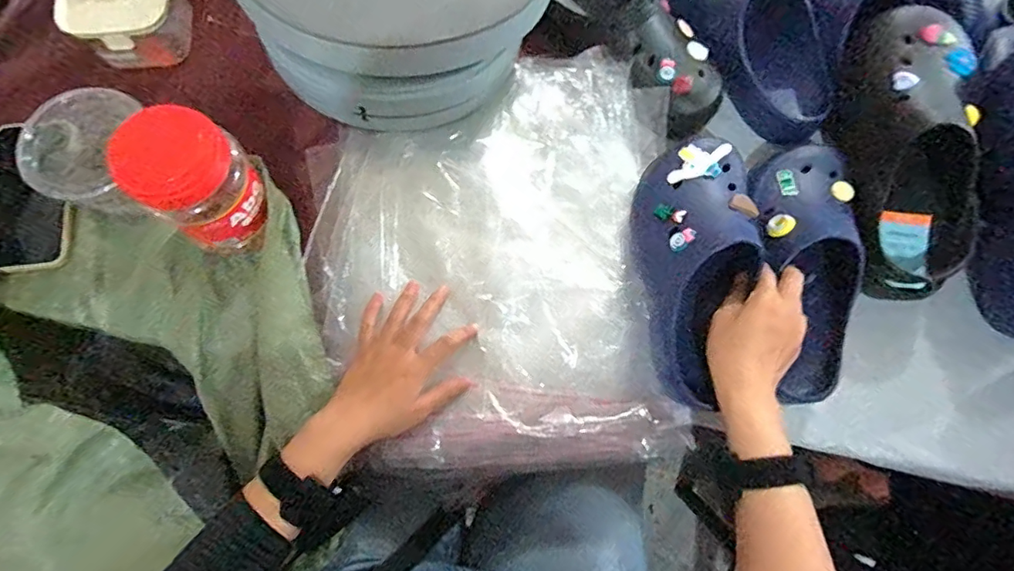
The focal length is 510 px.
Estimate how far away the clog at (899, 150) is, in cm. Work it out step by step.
Opposite edges: (899, 3), (905, 299)
Actual size ≈ 28.2 cm
Apparent size = sqrt((905 - 899)^2 + (299 - 3)^2) = 296 px
Distance = focal length * actual size / apparent size = 510 * 28.2 / 296 = 48.6 cm
